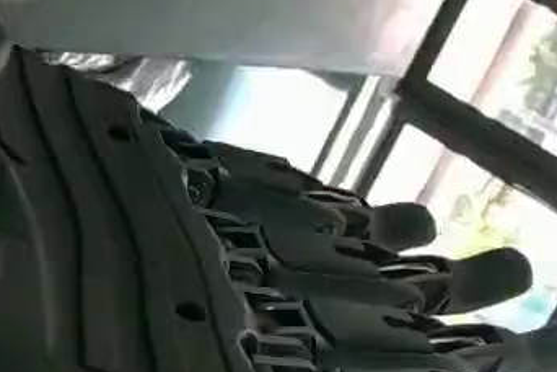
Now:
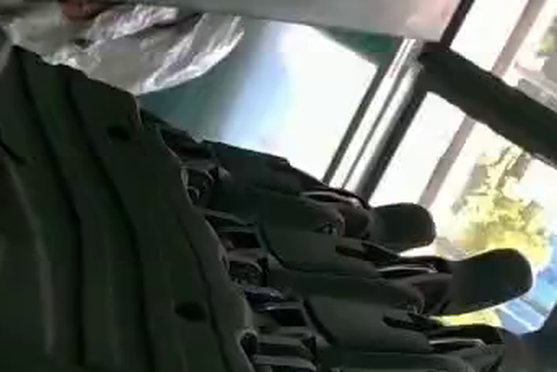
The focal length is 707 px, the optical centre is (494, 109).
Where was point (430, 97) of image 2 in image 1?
[408, 128]
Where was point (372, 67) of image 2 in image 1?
[341, 97]
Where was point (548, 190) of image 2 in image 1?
[529, 220]
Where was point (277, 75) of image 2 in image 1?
[234, 117]
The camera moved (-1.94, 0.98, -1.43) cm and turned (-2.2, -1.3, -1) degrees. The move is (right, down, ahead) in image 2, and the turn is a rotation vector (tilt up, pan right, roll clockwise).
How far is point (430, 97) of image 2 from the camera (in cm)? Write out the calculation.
In image 1: (408, 128)
Lens distortion: small
Without the rotation = (408, 128) rotated by (2.2, 1.3, 1) degrees = (424, 99)
Parallax in x = 424 - 430 = -6 px, too small to triangulate
Estimated depth: about 274.7 cm
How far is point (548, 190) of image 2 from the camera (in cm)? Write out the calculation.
In image 1: (529, 220)
Lens distortion: small
Without the rotation = (529, 220) rotated by (2.2, 1.3, 1) degrees = (543, 193)
Parallax in x = 543 - 548 = -5 px, too small to triangulate
Estimated depth: about 262.7 cm
